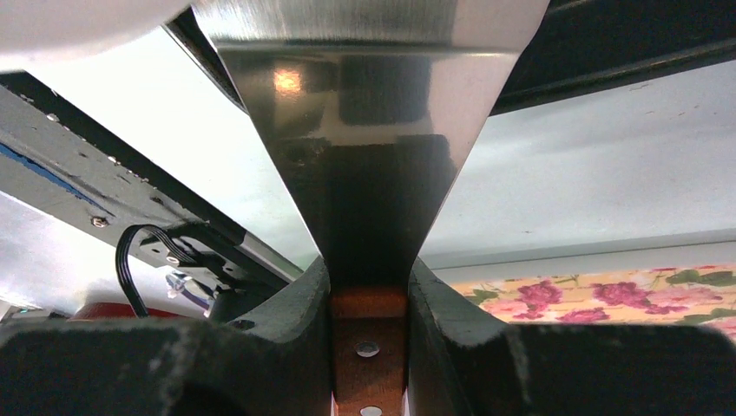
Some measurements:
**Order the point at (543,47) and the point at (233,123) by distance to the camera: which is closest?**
point at (543,47)

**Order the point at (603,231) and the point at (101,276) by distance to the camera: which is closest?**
point at (603,231)

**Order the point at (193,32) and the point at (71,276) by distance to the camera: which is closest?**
point at (193,32)

